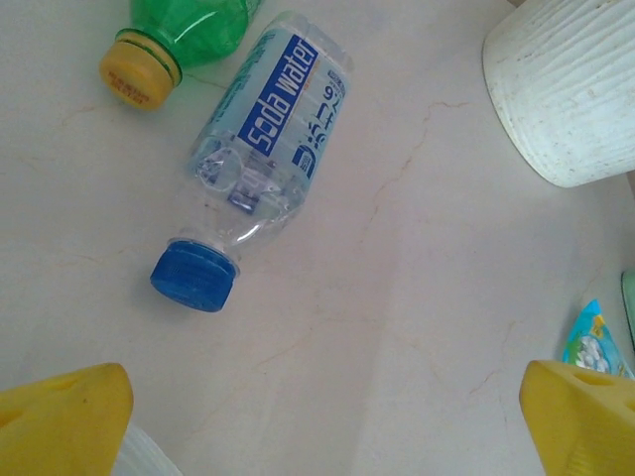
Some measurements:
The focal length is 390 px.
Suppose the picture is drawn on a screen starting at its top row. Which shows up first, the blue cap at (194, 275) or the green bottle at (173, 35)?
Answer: The green bottle
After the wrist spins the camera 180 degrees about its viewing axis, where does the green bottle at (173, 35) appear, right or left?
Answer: Right
